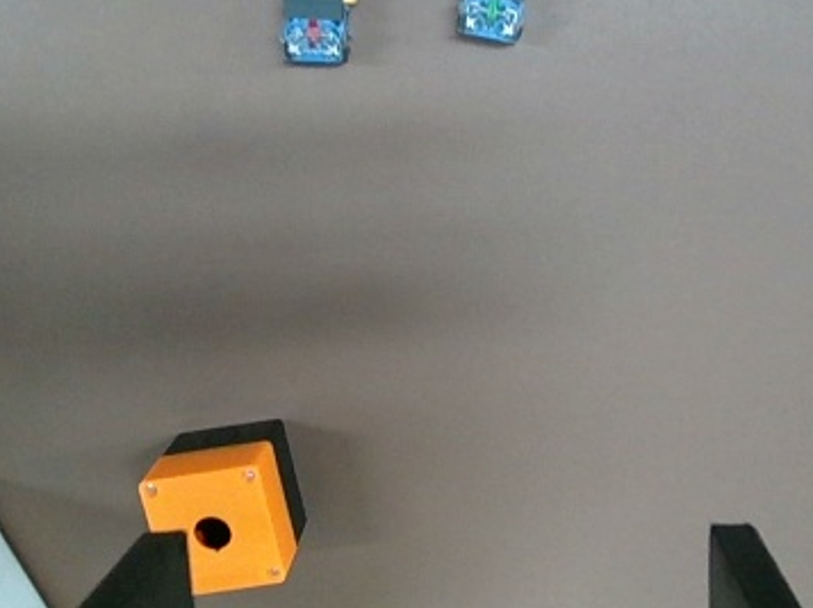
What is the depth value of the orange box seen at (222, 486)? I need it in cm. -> 51.1 centimetres
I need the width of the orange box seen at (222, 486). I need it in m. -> 0.091 metres
